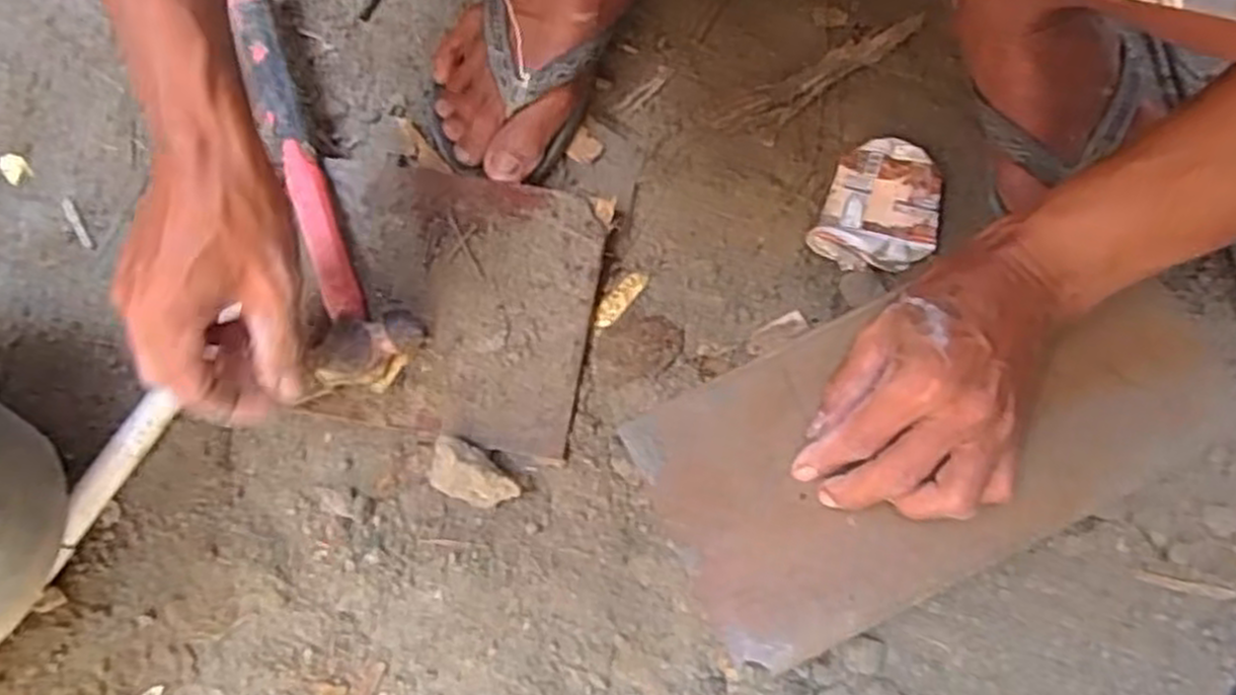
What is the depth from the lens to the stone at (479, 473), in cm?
49.5
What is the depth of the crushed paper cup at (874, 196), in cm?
53.2
